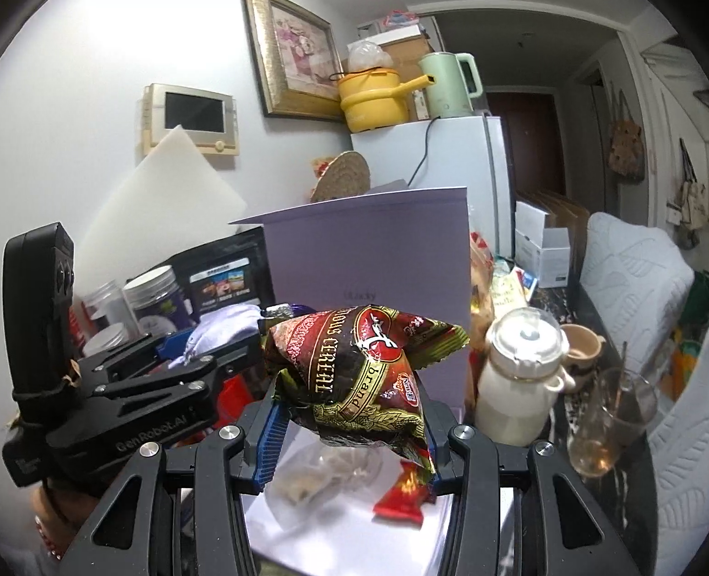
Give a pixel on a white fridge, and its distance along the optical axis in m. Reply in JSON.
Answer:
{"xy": [463, 173], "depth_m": 0.802}

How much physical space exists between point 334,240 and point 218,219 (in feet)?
1.110

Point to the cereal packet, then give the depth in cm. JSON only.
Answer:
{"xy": [357, 366], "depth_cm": 8.2}

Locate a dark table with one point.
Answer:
(634,501)

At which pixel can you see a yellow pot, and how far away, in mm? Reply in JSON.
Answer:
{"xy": [376, 100], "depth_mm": 763}

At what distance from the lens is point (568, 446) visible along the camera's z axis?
236 millimetres

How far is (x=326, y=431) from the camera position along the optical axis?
8.3 cm

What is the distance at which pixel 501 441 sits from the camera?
10.29 inches

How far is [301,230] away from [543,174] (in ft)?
12.319

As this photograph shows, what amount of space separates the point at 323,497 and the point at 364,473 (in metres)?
0.056

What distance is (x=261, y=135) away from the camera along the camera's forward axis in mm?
628

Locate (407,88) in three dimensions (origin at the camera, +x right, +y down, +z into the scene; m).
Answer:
(0.166, -0.612, 0.696)

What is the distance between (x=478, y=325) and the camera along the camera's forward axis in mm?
278

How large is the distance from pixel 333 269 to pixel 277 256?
7.3cm

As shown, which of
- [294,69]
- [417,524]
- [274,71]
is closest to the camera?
[417,524]

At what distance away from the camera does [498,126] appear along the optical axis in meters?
0.688

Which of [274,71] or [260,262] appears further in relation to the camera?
[274,71]

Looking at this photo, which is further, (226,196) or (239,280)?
(226,196)

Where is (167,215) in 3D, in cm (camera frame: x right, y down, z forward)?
(-32.3, -13.0, 40.1)

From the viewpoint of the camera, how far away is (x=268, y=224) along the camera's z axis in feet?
1.009

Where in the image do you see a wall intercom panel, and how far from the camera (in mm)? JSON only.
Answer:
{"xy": [192, 118], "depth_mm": 418}

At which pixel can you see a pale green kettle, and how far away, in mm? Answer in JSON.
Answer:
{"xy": [449, 84], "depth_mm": 697}

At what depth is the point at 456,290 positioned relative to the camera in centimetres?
25.4
